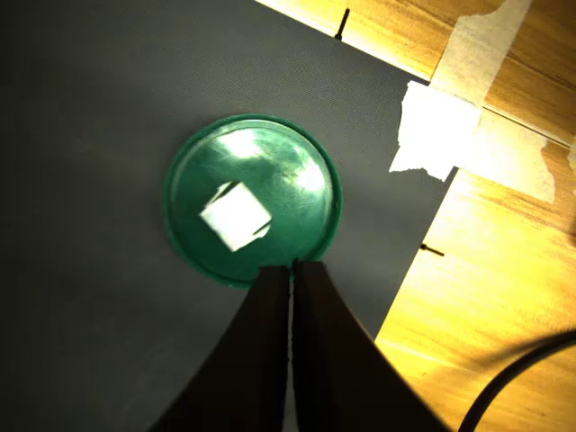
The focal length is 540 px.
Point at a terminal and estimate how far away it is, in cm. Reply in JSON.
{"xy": [234, 216], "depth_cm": 20.5}
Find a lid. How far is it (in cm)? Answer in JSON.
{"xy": [301, 230], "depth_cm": 21.1}
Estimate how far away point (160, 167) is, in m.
0.199
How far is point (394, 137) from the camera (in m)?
0.206
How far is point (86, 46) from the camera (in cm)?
18.5
